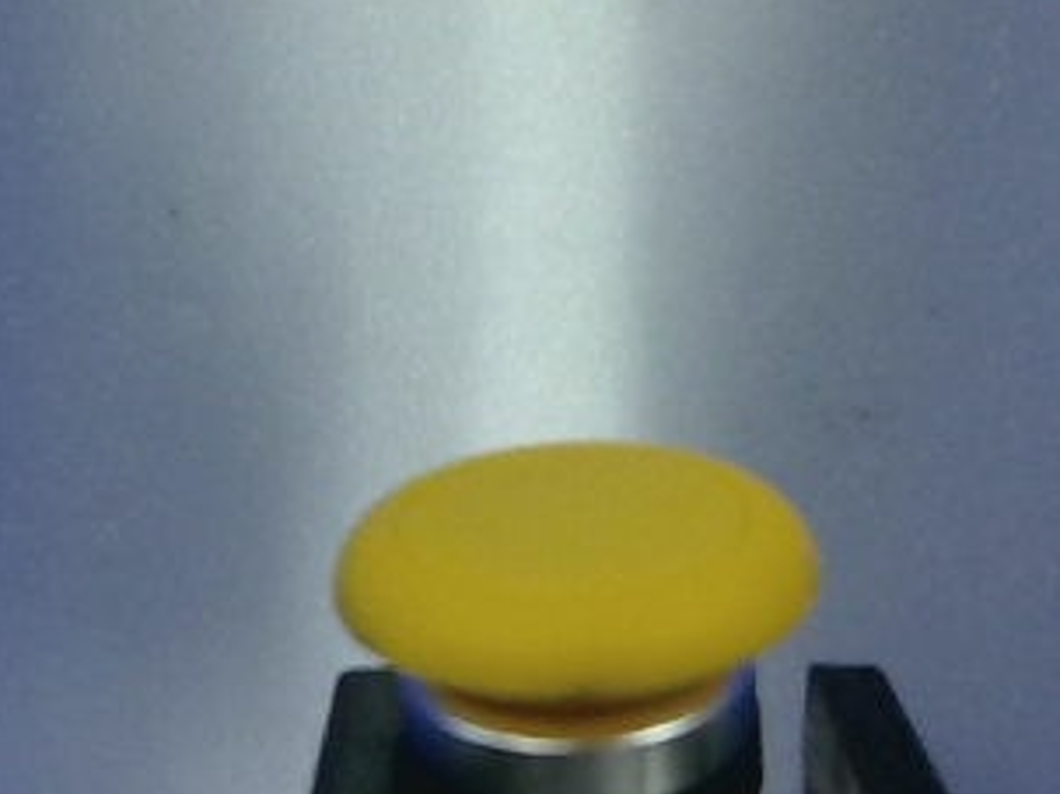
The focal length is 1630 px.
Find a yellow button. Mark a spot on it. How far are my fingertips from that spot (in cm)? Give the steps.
Where the fingertips would meet: pixel (609, 767), depth ≈ 16.0 cm
Yellow button: pixel (547, 575), depth ≈ 13.9 cm
Forward = object depth − fingertip depth = 13.9 − 16.0 = -2.1 cm
Right of the fingertips ≈ -0.7 cm
Down from the fingertips ≈ -2.4 cm
Distance = √(forward² + right² + down²) = √((-2.1)² + (-0.7)² + (-2.4)²) = 3.3 cm
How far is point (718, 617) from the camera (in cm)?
13.7
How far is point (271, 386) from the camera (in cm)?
21.7
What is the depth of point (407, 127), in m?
0.218
